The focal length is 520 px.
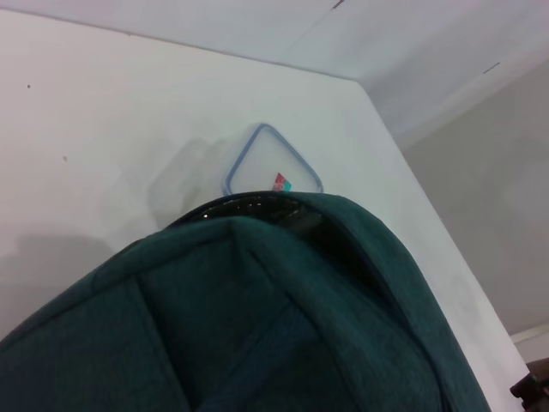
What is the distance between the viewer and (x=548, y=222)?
1500 mm

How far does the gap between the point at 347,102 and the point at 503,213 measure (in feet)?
3.183

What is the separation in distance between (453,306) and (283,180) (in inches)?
12.90

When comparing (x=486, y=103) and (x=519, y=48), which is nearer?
(x=519, y=48)

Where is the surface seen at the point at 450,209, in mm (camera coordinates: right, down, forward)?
(564, 2, 1630)

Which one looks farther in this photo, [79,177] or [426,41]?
[426,41]

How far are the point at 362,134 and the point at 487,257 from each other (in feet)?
3.309

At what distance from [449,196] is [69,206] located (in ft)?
4.795

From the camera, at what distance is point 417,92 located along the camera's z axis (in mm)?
1091

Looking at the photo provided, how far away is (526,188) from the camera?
1.513 m

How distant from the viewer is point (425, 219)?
0.793 meters

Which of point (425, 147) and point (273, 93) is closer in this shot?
point (273, 93)

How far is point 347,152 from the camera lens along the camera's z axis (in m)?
0.702

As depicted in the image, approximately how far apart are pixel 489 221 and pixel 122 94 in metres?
1.399

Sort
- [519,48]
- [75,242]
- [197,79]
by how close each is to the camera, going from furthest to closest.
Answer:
1. [519,48]
2. [197,79]
3. [75,242]

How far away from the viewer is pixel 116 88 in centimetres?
42.1

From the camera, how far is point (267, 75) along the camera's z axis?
635 millimetres

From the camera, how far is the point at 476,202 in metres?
1.588

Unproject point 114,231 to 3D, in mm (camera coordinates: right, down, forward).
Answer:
(-103, 15, 350)

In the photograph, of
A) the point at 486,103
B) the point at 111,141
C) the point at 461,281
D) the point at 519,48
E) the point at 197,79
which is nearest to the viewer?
the point at 111,141

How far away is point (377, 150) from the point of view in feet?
2.596

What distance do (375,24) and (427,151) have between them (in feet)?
3.343

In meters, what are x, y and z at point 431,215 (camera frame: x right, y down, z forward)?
(0.257, 0.011, 0.827)
